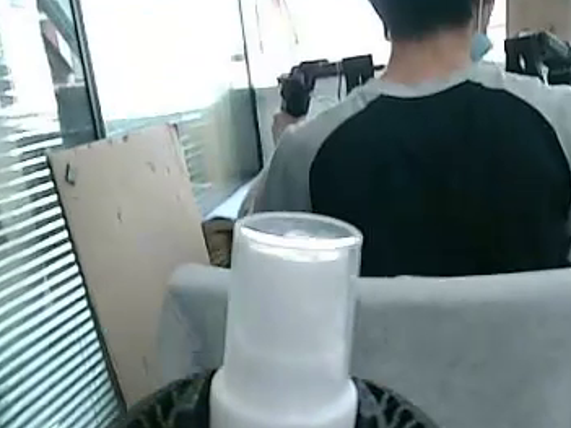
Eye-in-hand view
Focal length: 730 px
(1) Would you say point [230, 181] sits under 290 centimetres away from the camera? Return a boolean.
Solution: true
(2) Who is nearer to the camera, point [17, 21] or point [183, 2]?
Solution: point [17, 21]
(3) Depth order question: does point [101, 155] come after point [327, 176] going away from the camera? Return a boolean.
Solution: true
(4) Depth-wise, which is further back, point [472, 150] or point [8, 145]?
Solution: point [8, 145]
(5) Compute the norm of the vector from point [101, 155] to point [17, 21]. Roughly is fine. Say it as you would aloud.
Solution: twenty-eight centimetres
